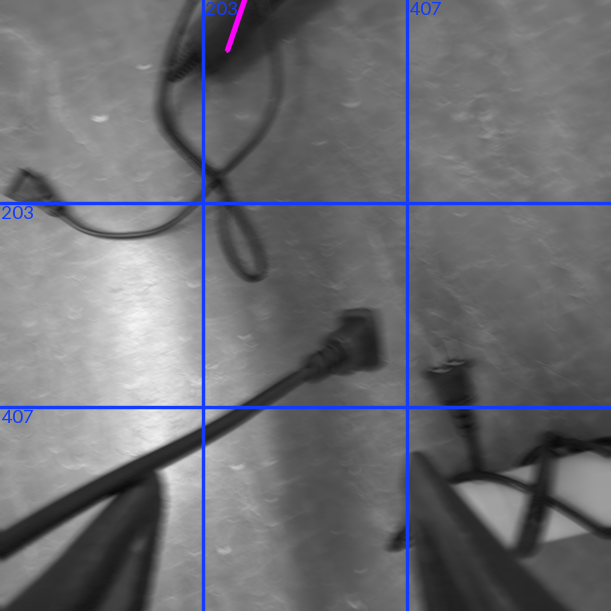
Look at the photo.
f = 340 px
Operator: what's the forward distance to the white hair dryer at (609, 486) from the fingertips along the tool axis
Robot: Approx. 5.8 cm
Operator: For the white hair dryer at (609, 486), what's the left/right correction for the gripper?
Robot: Right: 17.4 cm
